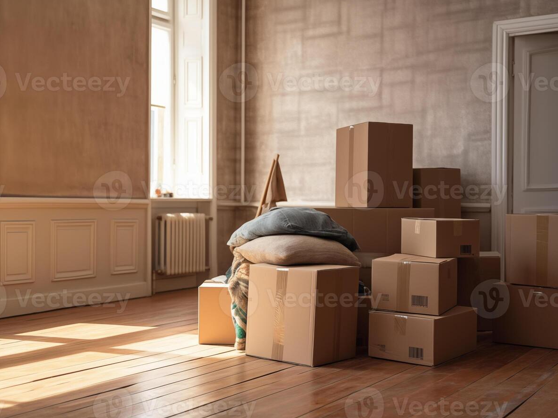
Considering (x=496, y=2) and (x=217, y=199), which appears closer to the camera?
(x=496, y=2)

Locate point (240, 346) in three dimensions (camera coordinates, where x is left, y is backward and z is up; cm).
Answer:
(21, -329, -73)

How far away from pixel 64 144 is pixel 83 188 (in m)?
0.37

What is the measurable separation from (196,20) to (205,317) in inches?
141

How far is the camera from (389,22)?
5305 mm

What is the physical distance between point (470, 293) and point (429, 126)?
1.90m

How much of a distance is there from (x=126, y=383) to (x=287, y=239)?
1.05 meters

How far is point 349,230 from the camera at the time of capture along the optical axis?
12.9 feet

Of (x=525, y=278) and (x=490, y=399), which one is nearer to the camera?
(x=490, y=399)

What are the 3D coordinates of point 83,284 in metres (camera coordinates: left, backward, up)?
(1.50, -4.77, -0.58)

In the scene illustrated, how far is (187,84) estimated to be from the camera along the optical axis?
6034 millimetres

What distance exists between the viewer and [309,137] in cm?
578

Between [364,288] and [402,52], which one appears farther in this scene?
[402,52]

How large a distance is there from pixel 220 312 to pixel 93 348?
701 mm

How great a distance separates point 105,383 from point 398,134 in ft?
8.06

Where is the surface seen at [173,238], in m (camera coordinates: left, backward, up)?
(0.93, -5.48, -0.26)

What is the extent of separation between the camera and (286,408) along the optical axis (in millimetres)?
2309

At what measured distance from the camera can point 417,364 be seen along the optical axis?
3.01 metres

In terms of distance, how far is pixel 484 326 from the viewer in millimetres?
3664

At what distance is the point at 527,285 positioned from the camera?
344 cm

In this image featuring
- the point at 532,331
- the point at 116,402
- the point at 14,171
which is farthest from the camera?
the point at 14,171

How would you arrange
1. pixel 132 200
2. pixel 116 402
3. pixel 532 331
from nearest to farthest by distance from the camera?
pixel 116 402 → pixel 532 331 → pixel 132 200

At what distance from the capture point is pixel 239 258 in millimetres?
3403
